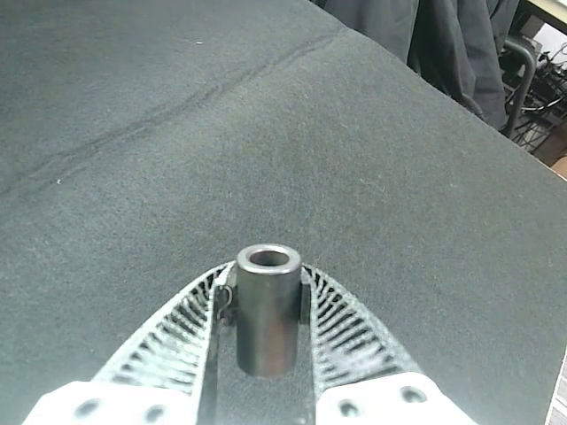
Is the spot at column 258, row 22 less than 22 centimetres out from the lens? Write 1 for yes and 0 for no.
0
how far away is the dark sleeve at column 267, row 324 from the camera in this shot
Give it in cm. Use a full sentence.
The dark sleeve at column 267, row 324 lies at roughly 12.1 centimetres from the camera.
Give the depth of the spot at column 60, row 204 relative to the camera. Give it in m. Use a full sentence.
The spot at column 60, row 204 lies at roughly 0.222 metres from the camera.
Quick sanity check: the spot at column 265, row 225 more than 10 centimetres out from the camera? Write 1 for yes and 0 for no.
1
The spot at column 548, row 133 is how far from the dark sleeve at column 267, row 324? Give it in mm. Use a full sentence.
Measured in 3D, the distance from the dark sleeve at column 267, row 324 to the spot at column 548, row 133 is 1792 millimetres.
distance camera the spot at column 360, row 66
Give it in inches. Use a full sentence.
The spot at column 360, row 66 is at a depth of 15.1 inches.
